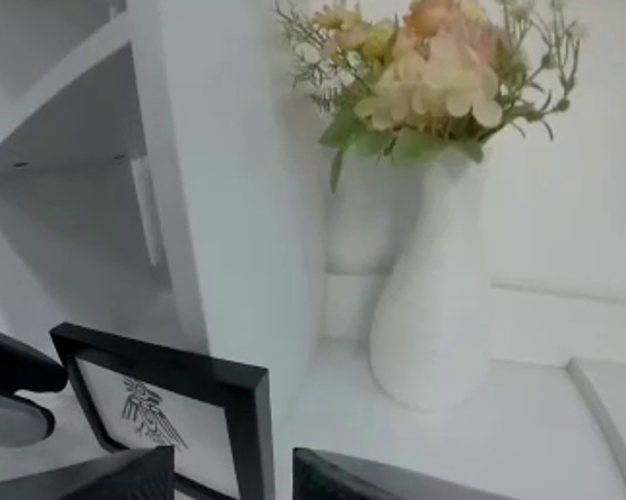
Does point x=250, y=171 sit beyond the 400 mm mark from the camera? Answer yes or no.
no
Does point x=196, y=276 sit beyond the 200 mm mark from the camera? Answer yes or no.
no
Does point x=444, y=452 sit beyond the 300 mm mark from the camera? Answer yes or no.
no
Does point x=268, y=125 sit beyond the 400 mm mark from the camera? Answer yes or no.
no
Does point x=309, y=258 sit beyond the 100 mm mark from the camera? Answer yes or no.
yes
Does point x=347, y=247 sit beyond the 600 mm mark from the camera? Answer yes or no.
no
